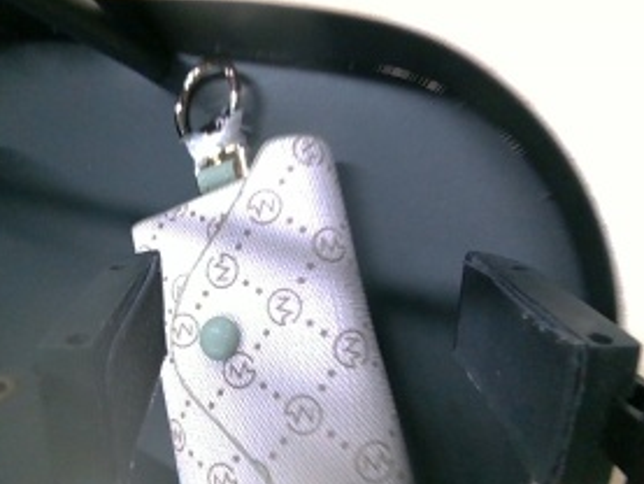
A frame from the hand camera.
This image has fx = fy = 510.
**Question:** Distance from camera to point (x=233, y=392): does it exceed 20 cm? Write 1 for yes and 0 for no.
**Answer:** 0

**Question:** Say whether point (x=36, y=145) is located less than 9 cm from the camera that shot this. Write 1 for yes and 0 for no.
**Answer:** 0

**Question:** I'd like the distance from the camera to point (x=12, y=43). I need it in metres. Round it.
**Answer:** 0.20 m, roughly.

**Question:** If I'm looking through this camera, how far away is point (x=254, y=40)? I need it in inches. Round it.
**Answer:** Looks like 6 in.

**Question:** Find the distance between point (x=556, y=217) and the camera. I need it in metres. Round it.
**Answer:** Depth: 0.12 m.

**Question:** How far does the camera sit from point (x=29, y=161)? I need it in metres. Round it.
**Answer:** About 0.19 m from the camera.

